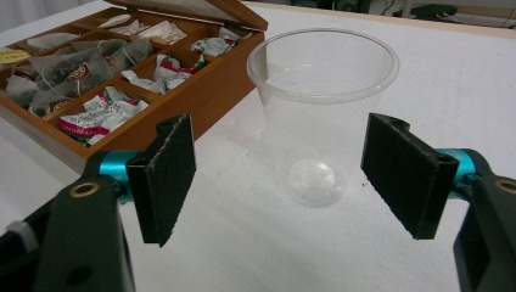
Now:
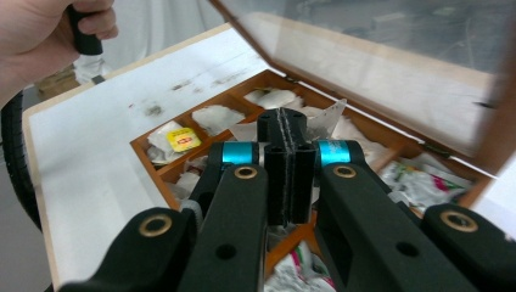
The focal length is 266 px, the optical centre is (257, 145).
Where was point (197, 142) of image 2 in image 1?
[27, 56]
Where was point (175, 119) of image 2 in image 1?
[9, 46]
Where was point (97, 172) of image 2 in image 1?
out of view
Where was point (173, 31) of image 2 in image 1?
hidden
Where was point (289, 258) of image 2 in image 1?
[94, 96]
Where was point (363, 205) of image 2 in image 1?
on the gripper
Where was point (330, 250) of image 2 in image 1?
on the gripper
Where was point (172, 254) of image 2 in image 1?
on the gripper
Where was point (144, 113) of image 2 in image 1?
out of view
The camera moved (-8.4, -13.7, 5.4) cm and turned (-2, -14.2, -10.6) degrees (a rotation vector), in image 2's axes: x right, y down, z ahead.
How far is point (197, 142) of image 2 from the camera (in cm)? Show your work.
In image 1: (27, 56)
Lens distortion: small
With the camera's turn undone = (27, 56) rotated by (2, 14.2, 10.6) degrees = (138, 30)
Shift in y = 30 - 142 = -112 px
Pixels from centre = 30 - 145 = -115 px
Depth = (focal length · move down - pixels from centre · move ahead) / shift = (266 · (-13.7) - (-115) · 5.4) / (-112) = (-3644.2 - (-621)) / (-112) = -3023.2 / (-112) = 27.0 cm
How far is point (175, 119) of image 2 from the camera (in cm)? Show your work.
In image 1: (9, 46)
Lens distortion: small
With the camera's turn undone = (9, 46) rotated by (2, 14.2, 10.6) degrees = (127, 20)
Shift in y = 20 - 119 = -99 px
Pixels from centre = 20 - 145 = -125 px
Depth = (focal length · move down - pixels from centre · move ahead) / shift = (266 · (-13.7) - (-125) · 5.4) / (-99) = (-3644.2 - (-675)) / (-99) = -2969.2 / (-99) = 30.0 cm
